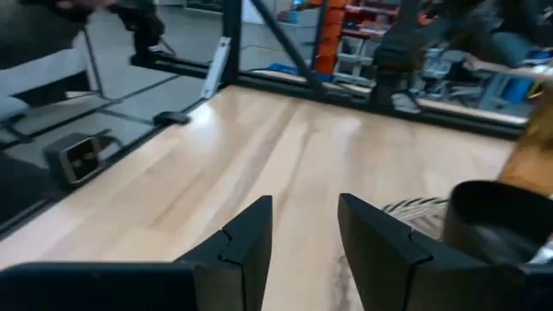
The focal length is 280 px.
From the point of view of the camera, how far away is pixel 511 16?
32.4 centimetres

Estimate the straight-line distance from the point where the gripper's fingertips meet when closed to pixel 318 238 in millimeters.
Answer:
205

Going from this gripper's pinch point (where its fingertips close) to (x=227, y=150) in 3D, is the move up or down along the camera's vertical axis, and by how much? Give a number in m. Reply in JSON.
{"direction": "up", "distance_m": 0.031}

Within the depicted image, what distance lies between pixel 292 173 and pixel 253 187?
0.066m

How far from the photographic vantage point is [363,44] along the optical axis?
2.050 metres

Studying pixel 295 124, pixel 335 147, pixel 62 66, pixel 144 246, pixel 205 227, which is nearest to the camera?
pixel 144 246

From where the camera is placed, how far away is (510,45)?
0.326 m

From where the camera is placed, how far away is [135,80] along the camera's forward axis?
3.099m

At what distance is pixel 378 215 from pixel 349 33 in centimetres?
227.2

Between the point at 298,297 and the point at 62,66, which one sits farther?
the point at 62,66

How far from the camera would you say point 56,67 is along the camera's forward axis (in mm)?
2188

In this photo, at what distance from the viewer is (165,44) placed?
75.2cm

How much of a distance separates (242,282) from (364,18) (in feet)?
7.702

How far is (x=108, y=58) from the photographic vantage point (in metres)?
3.326

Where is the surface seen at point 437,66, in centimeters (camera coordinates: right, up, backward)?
(111.6, 63.9, -193.4)

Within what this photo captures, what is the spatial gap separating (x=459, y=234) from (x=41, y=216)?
0.403 m

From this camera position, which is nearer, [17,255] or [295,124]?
[17,255]

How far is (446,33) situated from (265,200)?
0.360 metres

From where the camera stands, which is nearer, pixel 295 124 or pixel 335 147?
pixel 335 147

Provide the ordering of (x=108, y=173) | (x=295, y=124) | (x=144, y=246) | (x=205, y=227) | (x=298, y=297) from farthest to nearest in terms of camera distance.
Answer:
(x=295, y=124) > (x=108, y=173) > (x=205, y=227) > (x=144, y=246) > (x=298, y=297)

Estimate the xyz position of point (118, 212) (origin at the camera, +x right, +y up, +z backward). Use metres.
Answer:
(-0.171, -0.058, -0.299)

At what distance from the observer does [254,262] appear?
6.8cm

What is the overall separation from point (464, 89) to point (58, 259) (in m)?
4.377

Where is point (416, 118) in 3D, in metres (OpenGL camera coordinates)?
(0.306, 0.088, -0.615)

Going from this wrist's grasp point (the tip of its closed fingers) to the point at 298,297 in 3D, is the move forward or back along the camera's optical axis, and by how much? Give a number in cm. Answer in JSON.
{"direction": "forward", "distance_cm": 13.1}

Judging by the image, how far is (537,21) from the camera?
311 millimetres

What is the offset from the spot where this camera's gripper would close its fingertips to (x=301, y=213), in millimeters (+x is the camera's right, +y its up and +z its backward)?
(17, -46, -221)
